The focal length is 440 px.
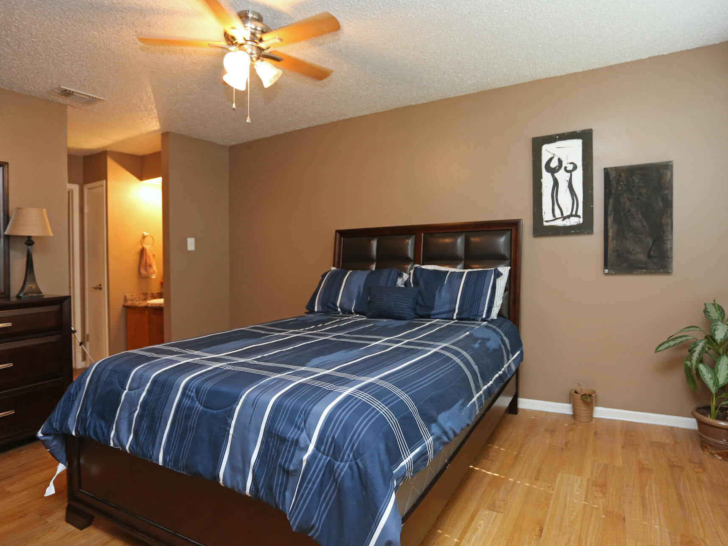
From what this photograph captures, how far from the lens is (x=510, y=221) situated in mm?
3258

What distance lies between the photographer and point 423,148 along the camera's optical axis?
372 cm

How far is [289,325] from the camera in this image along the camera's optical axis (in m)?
2.87

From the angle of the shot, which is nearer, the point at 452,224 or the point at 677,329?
the point at 677,329

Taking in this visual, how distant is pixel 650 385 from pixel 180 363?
2.92 m

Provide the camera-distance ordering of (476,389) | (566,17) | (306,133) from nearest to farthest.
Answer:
(476,389) < (566,17) < (306,133)

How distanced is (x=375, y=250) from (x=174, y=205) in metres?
2.12

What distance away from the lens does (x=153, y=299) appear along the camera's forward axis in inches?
212

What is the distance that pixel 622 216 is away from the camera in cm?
292

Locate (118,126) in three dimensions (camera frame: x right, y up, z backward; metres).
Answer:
(-2.30, 1.38, -4.18)

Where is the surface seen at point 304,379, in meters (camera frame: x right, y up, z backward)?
(-0.21, -0.37, -1.52)

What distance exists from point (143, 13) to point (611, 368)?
3600mm

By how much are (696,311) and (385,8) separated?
2656 mm

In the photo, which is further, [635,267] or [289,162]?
[289,162]

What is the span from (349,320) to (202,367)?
4.75ft

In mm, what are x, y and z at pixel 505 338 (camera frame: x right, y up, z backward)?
(894, -416, -2738)

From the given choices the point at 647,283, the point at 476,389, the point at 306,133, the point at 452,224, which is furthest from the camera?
the point at 306,133

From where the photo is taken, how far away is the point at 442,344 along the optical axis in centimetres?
216

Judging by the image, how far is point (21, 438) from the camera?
2860 millimetres

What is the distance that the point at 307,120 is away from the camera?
416cm

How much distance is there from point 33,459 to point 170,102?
271cm

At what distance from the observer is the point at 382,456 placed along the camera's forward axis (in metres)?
1.23

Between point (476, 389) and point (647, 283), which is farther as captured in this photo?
point (647, 283)
